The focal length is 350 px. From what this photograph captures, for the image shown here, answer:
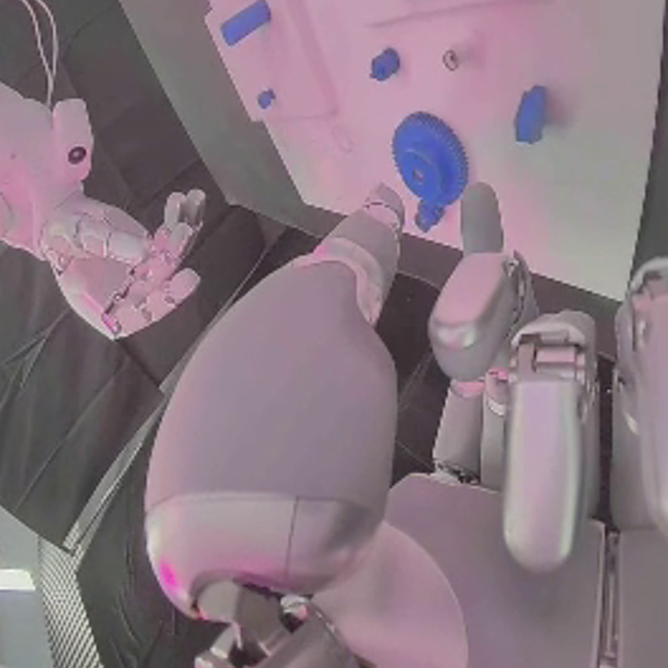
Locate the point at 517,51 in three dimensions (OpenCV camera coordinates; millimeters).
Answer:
(86, -113, 129)

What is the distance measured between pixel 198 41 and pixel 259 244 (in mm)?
1157

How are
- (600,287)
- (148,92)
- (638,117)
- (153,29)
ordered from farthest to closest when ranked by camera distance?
(148,92)
(153,29)
(600,287)
(638,117)

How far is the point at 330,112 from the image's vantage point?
10.61 inches

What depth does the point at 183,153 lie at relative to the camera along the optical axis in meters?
1.142

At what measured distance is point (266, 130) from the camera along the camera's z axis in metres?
0.401

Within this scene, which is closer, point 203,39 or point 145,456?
point 203,39

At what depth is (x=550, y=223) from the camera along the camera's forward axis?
18.5 cm

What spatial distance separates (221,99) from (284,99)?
0.669 feet

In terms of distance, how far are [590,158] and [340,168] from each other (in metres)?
0.243

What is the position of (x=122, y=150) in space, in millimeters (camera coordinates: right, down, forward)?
(-705, -436, 970)

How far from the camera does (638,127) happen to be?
10.3 centimetres

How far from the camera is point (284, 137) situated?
0.371 m

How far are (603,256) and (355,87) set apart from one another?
0.205 m

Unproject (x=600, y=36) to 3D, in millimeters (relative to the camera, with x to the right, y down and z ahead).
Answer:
(108, -102, 92)

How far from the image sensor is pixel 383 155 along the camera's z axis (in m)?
0.270

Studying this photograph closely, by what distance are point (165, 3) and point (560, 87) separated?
1.645 feet

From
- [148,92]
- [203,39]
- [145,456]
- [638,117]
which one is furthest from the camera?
[145,456]

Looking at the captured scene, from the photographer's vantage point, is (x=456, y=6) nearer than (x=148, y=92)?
Yes

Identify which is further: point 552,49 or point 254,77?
point 254,77

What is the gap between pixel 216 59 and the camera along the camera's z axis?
37.1cm

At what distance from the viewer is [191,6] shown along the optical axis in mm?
331

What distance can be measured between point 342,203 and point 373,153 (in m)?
0.103
